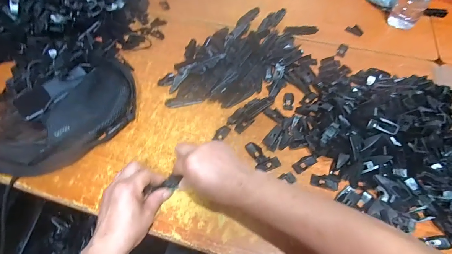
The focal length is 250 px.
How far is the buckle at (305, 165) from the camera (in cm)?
41.4
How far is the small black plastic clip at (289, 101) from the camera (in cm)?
49.0
